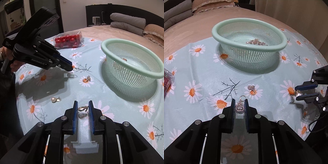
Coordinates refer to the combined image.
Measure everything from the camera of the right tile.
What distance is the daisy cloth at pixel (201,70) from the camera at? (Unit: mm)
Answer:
about 173 mm
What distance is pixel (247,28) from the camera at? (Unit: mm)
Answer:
about 252 mm
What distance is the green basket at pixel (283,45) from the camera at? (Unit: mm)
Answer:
about 145 mm
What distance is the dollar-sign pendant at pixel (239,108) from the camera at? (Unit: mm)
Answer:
about 144 mm
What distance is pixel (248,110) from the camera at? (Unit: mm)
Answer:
about 90 mm
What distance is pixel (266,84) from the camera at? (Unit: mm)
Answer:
about 185 mm
